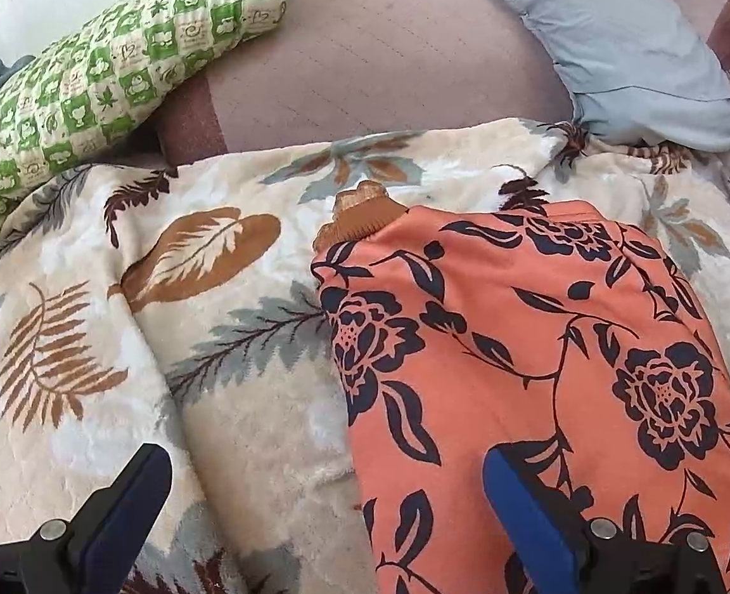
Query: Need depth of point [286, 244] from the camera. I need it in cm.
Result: 29.9
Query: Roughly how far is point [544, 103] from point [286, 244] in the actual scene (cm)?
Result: 39.2
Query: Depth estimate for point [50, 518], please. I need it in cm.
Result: 14.9
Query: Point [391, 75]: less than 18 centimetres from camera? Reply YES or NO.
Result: NO
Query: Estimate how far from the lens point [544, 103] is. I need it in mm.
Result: 430
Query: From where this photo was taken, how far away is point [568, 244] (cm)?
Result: 21.0
